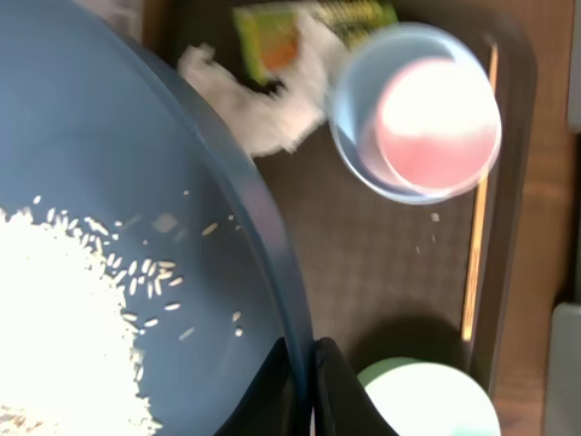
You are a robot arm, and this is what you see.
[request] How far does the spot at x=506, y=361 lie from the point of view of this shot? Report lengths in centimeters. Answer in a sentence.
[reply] Looking through the camera, the spot at x=506, y=361 is about 31.8 cm away.
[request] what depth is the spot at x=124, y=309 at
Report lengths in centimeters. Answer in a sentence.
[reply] The estimated depth of the spot at x=124, y=309 from the camera is 13.1 cm.
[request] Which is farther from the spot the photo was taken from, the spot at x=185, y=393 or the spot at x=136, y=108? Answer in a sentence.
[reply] Checking the spot at x=185, y=393 against the spot at x=136, y=108, the farther from the camera turns out to be the spot at x=185, y=393.
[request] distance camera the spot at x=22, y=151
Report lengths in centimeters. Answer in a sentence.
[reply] The spot at x=22, y=151 has a depth from the camera of 12.3 cm.
